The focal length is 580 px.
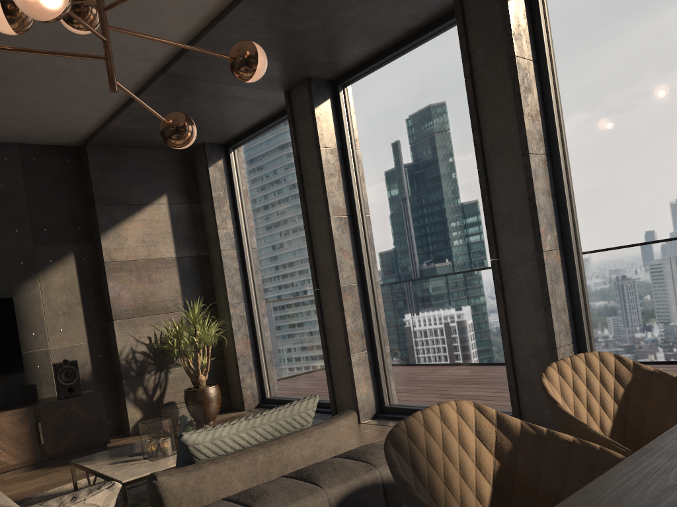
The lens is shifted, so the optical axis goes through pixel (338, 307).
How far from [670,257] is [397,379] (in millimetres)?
2402

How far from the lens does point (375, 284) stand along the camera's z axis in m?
5.11

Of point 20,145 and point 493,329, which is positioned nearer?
point 493,329

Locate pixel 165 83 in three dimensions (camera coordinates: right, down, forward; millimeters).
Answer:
(-1387, -1795, 4683)

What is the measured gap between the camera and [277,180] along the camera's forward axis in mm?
6012

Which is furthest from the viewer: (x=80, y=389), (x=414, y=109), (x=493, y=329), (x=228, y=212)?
(x=228, y=212)

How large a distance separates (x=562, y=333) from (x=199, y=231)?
4386 mm

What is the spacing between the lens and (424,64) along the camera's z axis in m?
4.42

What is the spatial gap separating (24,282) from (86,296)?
1.93ft

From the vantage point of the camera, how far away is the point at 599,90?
3483 mm

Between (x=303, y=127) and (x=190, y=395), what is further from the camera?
(x=190, y=395)

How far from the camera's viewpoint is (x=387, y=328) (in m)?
5.07

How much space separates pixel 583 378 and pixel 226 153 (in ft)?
18.4

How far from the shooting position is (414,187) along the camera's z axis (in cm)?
465

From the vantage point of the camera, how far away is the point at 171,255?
21.1 ft

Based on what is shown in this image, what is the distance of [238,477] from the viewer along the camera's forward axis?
5.77 ft

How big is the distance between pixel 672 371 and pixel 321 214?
297 cm

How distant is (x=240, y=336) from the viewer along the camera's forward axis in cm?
653

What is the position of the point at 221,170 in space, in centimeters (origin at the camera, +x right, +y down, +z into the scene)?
(-132, -153, 654)

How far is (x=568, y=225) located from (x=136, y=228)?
4402 millimetres

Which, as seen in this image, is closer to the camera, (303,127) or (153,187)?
(303,127)

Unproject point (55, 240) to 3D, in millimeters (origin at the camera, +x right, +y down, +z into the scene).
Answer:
(-2840, -666, 5852)

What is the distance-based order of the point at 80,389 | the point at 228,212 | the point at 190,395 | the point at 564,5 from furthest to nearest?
the point at 228,212, the point at 190,395, the point at 80,389, the point at 564,5
